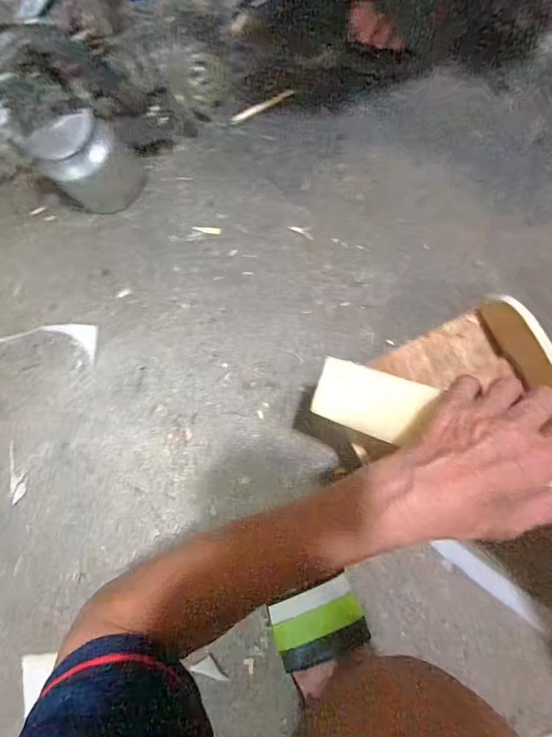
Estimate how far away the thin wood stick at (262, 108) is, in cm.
56.8
